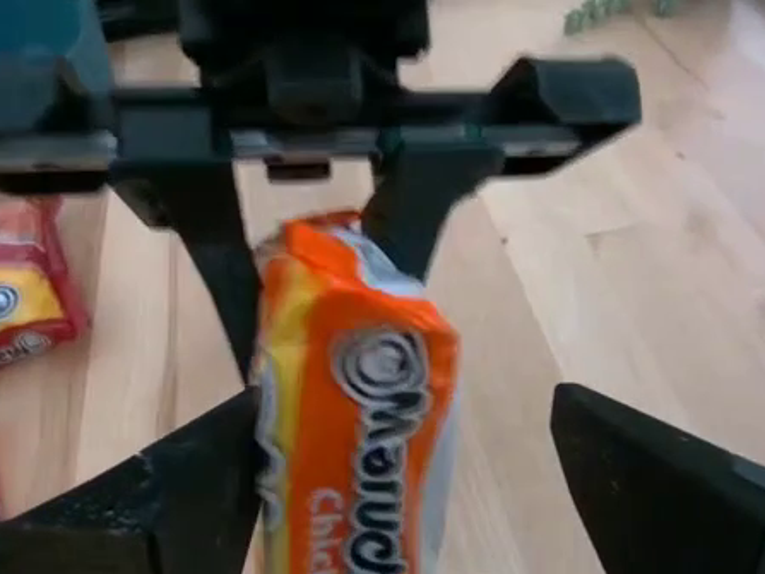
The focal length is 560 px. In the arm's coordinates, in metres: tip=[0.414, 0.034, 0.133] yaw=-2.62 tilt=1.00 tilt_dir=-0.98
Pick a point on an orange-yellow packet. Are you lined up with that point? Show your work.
Orange-yellow packet: at (356, 360)
Spot straight below the gripper: (410, 407)
Error right in the image ≈ -0.008 m
Error up in the image ≈ -0.006 m (as if seen from straight overhead; perspective puts the point's pixel above the landing spot)
Image right, in the arm's axes = (cos(yaw), sin(yaw)) = (cos(-2.62), sin(-2.62)) = (-0.867, -0.498)
Image up, in the arm's axes = (-sin(yaw), cos(yaw)) = (0.498, -0.867)
Move = error right * image right + error up * image up = -0.008 * (-0.867, -0.498) + (-0.006) * (0.498, -0.867) = (0.004, 0.009) m
Goal = tip + move = (0.414, 0.034) + (0.004, 0.009) = (0.418, 0.043) m
Distance to move = sqrt(0.004^2 + 0.009^2) = 0.010 m
Lined up (within 0.02 m)? 0.010 < 0.02, so yes
